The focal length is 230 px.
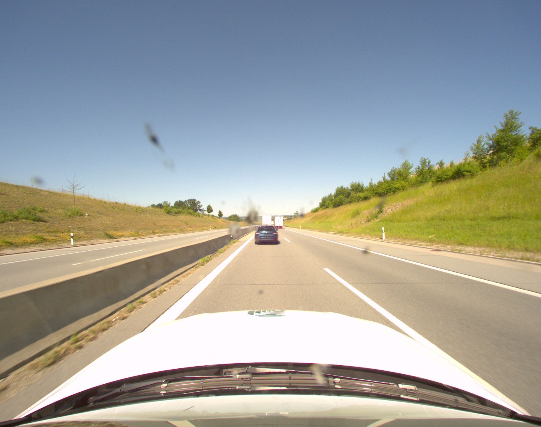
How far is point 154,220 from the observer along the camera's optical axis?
4629 centimetres

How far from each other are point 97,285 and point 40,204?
110 feet

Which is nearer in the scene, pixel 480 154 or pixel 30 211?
pixel 30 211

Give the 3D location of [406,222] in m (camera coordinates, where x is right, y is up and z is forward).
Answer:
(12.96, -0.92, 22.35)

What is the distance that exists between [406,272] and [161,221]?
170 feet

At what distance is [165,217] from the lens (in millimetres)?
55930

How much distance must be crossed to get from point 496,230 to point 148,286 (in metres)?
16.8

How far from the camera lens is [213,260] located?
9.46 metres

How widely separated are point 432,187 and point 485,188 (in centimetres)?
1123

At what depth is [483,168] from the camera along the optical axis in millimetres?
26613

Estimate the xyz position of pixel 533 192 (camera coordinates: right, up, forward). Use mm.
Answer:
(15697, 1214, 14357)

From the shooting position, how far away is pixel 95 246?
18.2m

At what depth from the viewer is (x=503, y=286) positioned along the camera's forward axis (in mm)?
5463

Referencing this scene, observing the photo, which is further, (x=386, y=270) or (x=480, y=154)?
(x=480, y=154)

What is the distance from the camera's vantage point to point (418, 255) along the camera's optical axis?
1069 centimetres

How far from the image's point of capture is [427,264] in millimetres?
8430

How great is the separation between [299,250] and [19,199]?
32.8m

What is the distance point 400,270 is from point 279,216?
6759cm

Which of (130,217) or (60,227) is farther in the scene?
(130,217)

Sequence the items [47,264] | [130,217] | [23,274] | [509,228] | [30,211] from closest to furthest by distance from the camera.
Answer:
[23,274]
[47,264]
[509,228]
[30,211]
[130,217]

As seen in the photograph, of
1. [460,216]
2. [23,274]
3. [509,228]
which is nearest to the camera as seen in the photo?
[23,274]

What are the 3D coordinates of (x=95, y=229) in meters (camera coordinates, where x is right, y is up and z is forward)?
(-21.16, -1.90, 26.74)

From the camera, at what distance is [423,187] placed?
32.7 m
